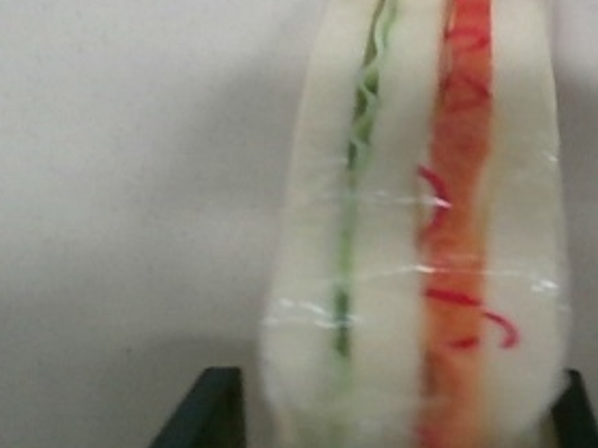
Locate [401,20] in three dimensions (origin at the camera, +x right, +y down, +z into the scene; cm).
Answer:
(2.1, -4.2, 16.6)

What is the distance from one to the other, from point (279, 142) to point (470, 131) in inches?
2.52

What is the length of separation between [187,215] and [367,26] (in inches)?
2.67

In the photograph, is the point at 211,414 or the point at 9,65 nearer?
the point at 211,414

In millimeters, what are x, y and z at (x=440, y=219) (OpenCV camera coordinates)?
(23, -1, 137)

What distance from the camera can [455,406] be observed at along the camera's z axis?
0.126 m

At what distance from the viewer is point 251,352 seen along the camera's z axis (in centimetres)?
21.6

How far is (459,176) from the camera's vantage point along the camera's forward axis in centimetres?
14.1

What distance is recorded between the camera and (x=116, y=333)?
0.720ft

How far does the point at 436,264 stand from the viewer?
133mm

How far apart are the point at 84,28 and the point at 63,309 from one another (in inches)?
2.71

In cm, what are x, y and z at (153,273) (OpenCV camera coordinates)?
(-3.4, 1.1, 21.3)

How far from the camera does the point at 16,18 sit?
198mm

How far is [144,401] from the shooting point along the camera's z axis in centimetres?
22.4

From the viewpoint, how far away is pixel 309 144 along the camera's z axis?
5.96 inches

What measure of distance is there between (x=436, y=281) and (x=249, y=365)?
0.314ft

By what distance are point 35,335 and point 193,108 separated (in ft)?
0.230

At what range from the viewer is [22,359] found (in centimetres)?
22.5

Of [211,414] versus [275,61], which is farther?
[275,61]

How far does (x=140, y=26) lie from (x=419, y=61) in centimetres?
7.1
